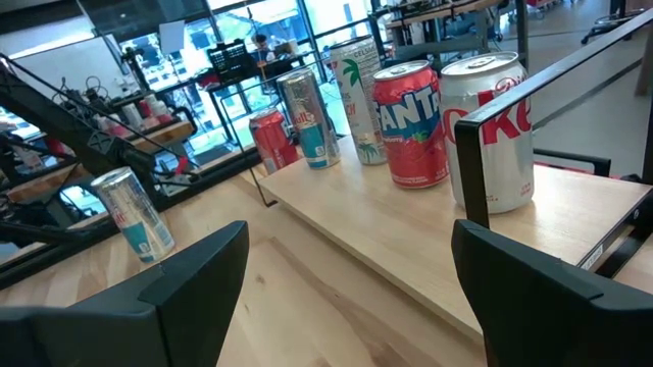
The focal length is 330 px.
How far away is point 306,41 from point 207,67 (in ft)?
4.552

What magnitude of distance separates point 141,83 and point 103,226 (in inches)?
67.25

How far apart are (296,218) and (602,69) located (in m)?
3.498

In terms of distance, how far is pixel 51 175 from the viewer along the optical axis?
1.370 m

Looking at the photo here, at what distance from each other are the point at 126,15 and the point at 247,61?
1.329 metres

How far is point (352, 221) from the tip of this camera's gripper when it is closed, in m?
0.240

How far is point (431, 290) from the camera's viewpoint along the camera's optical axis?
239 millimetres

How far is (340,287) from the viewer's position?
32.9 cm

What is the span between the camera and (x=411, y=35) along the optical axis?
2910 mm

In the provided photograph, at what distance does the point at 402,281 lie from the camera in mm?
257

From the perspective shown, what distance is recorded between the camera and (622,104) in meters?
2.215

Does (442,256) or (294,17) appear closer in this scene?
(442,256)

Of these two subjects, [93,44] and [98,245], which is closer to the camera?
[98,245]

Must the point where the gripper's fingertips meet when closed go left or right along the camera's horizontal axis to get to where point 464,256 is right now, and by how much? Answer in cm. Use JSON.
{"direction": "right", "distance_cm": 3.4}

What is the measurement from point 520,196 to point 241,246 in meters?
0.256

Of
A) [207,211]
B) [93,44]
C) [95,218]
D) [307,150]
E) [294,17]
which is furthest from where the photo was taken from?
[294,17]

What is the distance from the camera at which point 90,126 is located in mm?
561

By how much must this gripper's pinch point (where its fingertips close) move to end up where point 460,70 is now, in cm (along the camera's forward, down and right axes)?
(13.9, -10.0, 8.9)

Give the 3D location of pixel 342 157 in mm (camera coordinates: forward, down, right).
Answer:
(507, -35, 24)

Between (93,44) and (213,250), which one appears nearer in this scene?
(213,250)

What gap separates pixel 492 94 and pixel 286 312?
0.846 feet

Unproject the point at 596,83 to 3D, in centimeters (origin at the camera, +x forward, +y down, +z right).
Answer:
(264.1, -77.7, 214.8)

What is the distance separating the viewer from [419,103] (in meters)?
0.318

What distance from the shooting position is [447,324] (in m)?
0.259

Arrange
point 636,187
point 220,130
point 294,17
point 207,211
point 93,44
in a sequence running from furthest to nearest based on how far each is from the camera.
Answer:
point 294,17, point 220,130, point 93,44, point 207,211, point 636,187

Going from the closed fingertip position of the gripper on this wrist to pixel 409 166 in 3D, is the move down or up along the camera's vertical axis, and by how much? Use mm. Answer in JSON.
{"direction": "up", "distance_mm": 33}

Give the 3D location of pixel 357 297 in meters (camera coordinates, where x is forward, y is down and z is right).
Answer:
(0.311, 0.108, 0.029)
